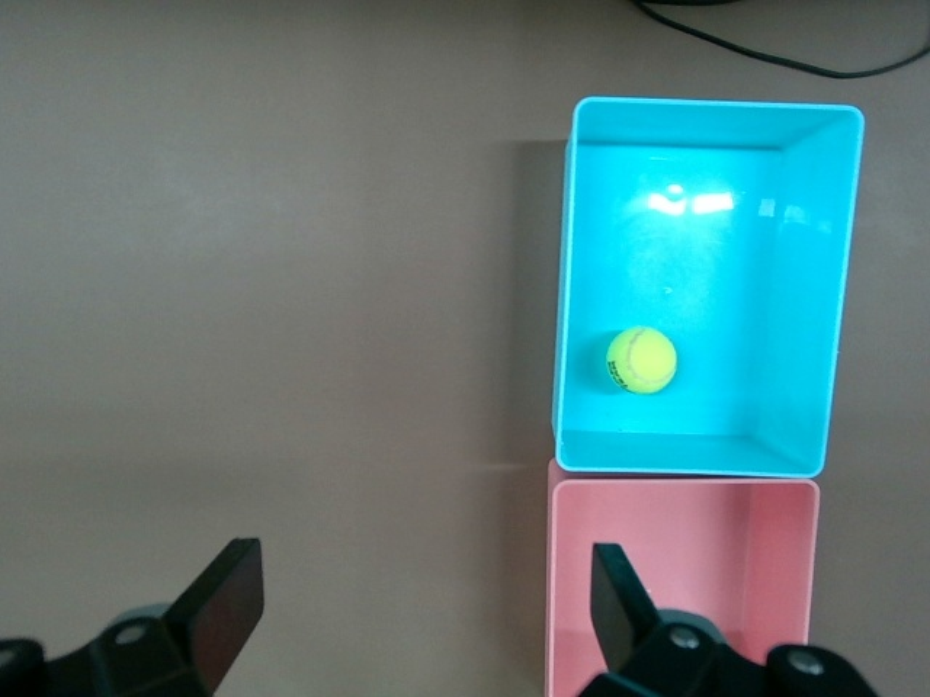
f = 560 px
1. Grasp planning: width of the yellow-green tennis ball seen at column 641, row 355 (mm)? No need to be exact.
63
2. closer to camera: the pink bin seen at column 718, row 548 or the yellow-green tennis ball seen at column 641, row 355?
yellow-green tennis ball
